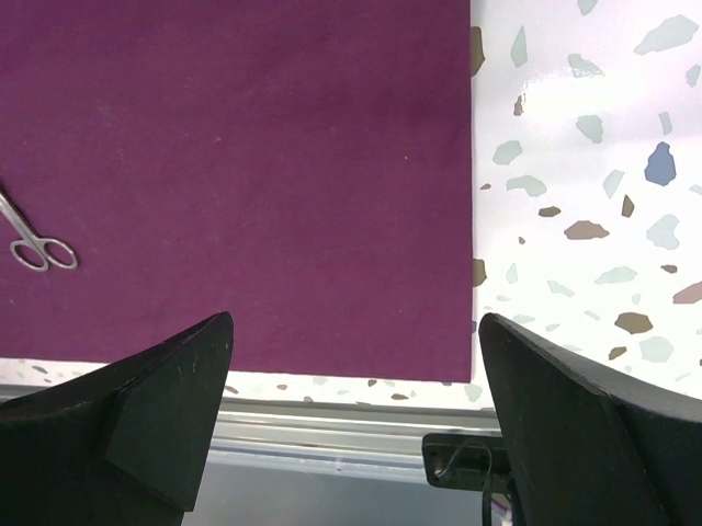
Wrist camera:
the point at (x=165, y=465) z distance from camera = 0.10 m
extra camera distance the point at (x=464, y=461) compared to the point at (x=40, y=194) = 0.08 m
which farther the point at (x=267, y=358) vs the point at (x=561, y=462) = the point at (x=267, y=358)
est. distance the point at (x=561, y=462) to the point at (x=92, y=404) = 0.09 m
